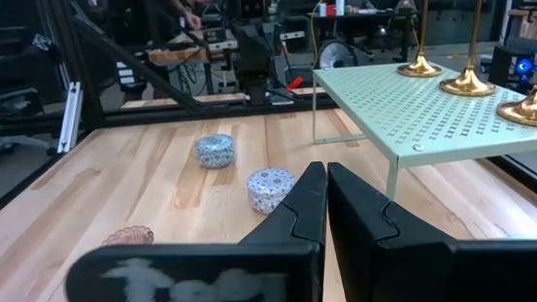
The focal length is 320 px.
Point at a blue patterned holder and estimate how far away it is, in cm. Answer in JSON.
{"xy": [216, 146], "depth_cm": 50.8}
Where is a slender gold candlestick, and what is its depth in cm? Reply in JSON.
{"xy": [532, 112], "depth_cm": 30.3}
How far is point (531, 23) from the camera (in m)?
3.37
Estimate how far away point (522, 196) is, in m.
0.42
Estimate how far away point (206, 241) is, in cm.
36.7
